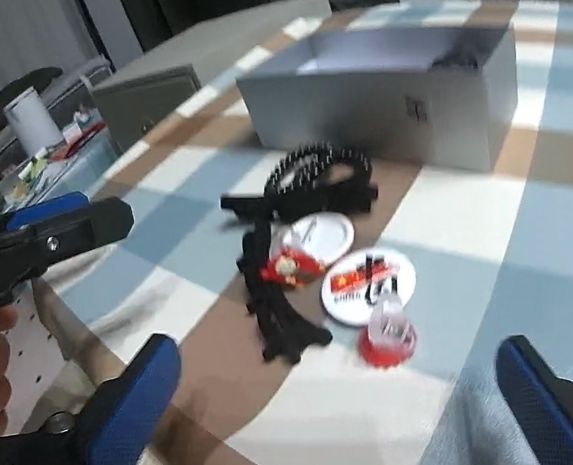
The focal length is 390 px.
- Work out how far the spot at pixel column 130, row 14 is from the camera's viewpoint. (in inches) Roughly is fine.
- ~96 in.
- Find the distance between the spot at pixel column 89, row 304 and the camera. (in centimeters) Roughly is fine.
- ~24 cm.
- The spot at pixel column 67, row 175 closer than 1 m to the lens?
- Yes.
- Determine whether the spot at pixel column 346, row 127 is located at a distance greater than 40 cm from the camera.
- No.
